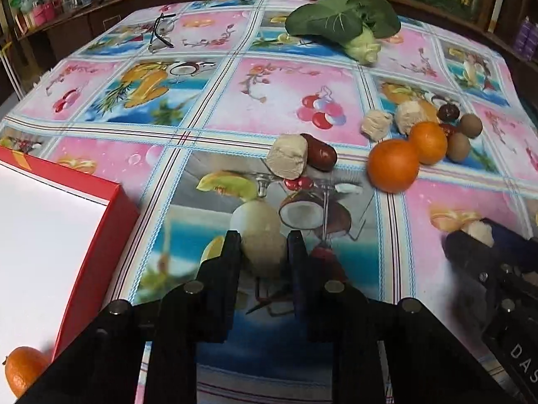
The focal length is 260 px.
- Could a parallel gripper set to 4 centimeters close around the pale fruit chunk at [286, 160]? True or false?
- True
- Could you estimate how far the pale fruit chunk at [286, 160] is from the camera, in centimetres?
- Around 13.8 centimeters.
